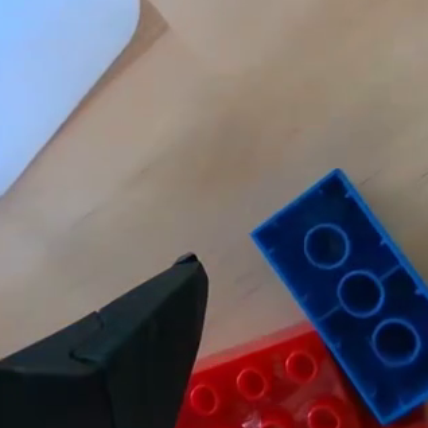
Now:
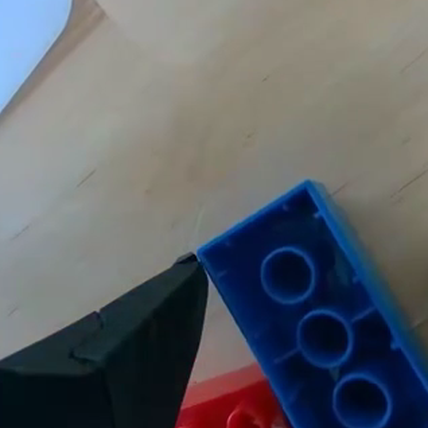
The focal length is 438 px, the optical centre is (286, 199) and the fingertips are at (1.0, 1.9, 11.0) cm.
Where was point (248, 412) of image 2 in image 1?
[303, 353]
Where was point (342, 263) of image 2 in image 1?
[371, 232]
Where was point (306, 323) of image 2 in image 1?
[344, 283]
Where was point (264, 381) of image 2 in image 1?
[314, 332]
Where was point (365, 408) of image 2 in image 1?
[398, 347]
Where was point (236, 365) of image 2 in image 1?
[290, 321]
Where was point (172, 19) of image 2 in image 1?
[228, 32]
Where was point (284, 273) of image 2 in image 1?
[323, 245]
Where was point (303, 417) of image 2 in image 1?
[347, 359]
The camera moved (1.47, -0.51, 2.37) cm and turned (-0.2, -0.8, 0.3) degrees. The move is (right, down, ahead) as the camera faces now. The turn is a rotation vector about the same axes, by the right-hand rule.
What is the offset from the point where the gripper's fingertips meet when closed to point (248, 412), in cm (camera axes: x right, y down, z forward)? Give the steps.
Match in image 1: (303, 353)
Lens distortion: small
With the camera's turn undone = (303, 353) rotated by (0.2, 0.8, -0.3) degrees = (310, 351)
Disparity in x = 310 - 248 = 62 px
Pixels from centre = 310 - 286 = 24 px
Depth = (focal length × move right - pixels from centre × move ahead) / disparity = (438 × 1.47 - 24 × 2.37) / 62 = (643.86 - 56.88) / 62 = 586.98 / 62 = 9.5 cm
Right of the camera = (x - centre x) × depth / focal length = (248 - 286) × 9.5 / 438 = -0.8 cm
Down from the camera = (y - centre y) × depth / focal length = (412 - 199) × 9.5 / 438 = 4.6 cm
Offset = (right, down, depth) - fingertips = (-0.8, 4.6, 9.5) - (1.0, 1.9, 11.0) = (-1.8, 2.7, -1.5) cm
Between the fingers? no
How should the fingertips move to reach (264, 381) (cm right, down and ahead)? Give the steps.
Match in image 1: (314, 332)
Lens distortion: small
With the camera's turn undone = (314, 332) rotated by (0.2, 0.8, -0.3) degrees = (321, 330)
Disparity in x = 321 - 264 = 57 px
Pixels from centre = 321 - 286 = 35 px
Depth = (focal length × move right - pixels from centre × move ahead) / disparity = (438 × 1.47 - 35 × 2.37) / 57 = (643.86 - 82.95) / 57 = 560.91 / 57 = 9.8 cm
Right of the camera = (x - centre x) × depth / focal length = (264 - 286) × 9.8 / 438 = -0.5 cm
Down from the camera = (y - centre y) × depth / focal length = (381 - 199) × 9.8 / 438 = 4.1 cm
Offset = (right, down, depth) - fingertips = (-0.5, 4.1, 9.8) - (1.0, 1.9, 11.0) = (-1.5, 2.2, -1.2) cm
Between the fingers? maybe
